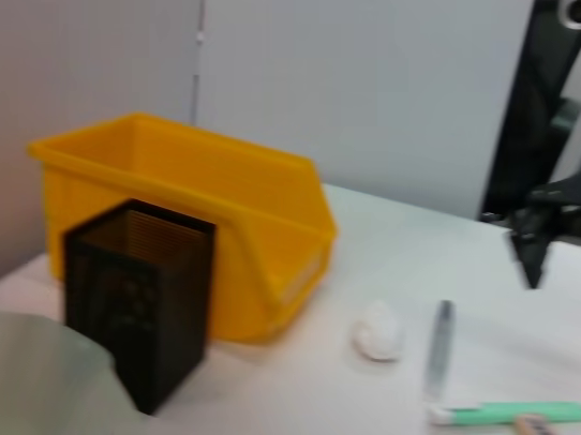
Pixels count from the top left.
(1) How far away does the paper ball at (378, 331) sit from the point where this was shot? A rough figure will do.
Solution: About 51cm
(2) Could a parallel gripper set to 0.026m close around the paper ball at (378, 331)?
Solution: No
